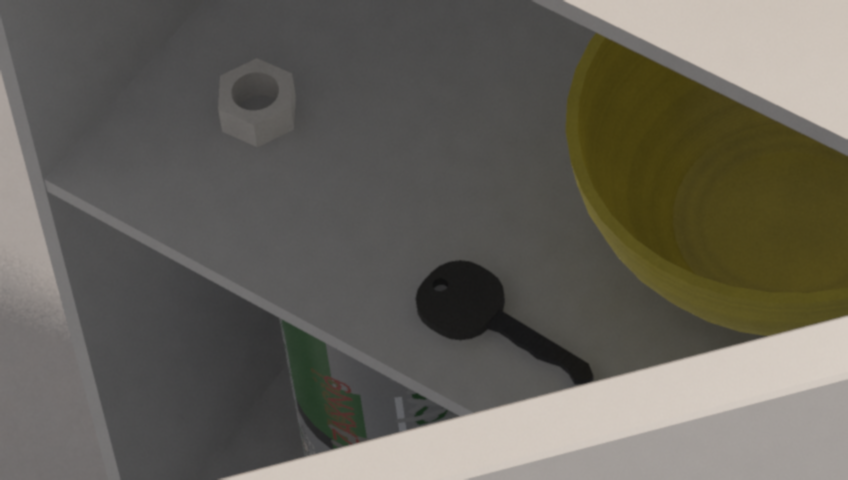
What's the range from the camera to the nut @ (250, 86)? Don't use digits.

one hundred two centimetres

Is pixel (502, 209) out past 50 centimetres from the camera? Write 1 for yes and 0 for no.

1

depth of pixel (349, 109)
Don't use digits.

one hundred two centimetres

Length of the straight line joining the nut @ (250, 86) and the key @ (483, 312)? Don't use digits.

ten centimetres

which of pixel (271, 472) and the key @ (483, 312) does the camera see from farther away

the key @ (483, 312)

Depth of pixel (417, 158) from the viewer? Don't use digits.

one hundred one centimetres

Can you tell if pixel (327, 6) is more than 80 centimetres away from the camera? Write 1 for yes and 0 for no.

1

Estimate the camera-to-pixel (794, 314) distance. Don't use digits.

ninety-two centimetres

